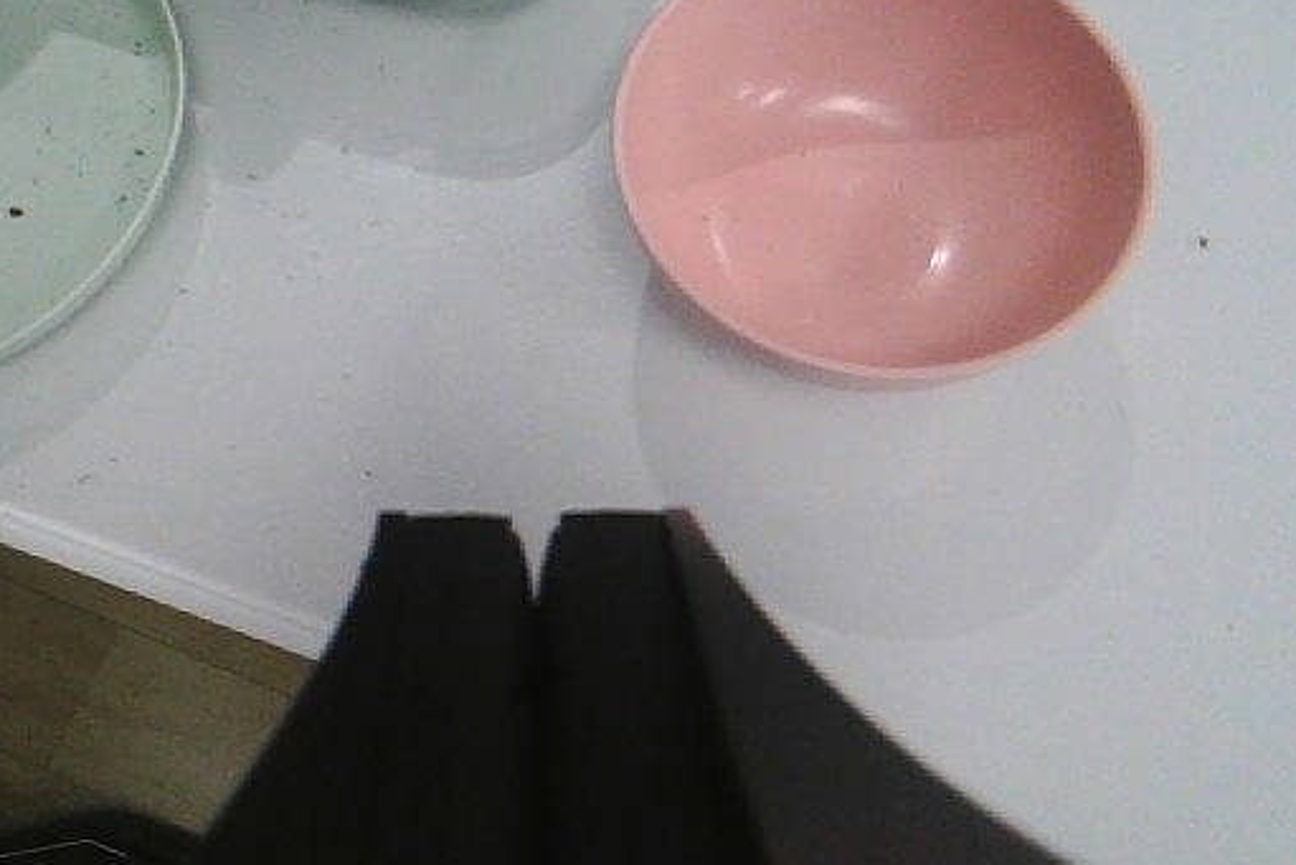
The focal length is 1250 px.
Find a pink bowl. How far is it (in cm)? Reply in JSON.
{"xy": [883, 158], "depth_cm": 37.3}
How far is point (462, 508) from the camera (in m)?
0.35
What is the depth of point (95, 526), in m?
0.35
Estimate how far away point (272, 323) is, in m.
0.37
